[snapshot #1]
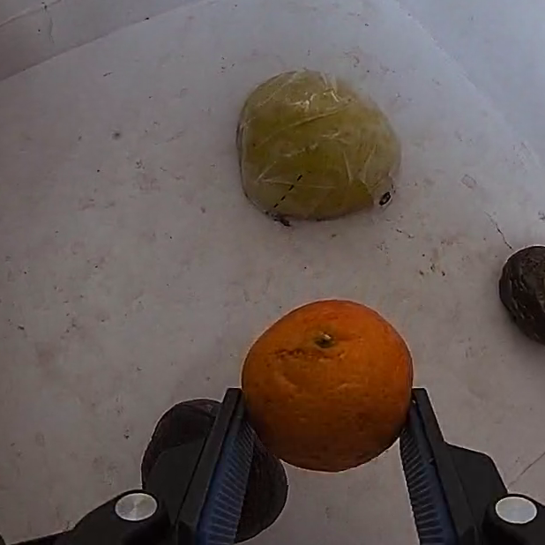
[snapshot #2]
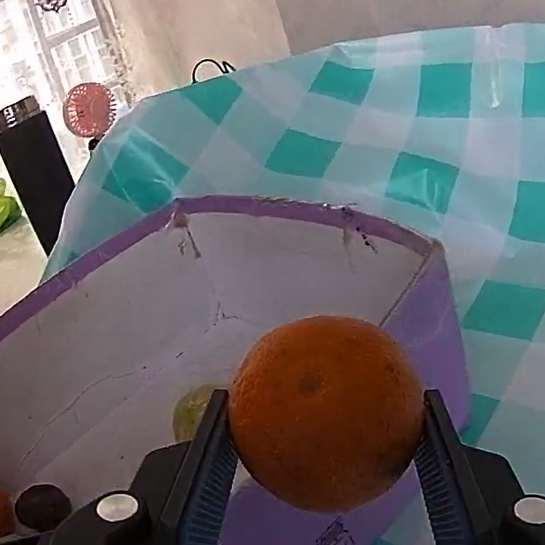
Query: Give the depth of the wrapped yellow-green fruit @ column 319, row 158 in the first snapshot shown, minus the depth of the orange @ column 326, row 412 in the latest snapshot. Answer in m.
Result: 0.079
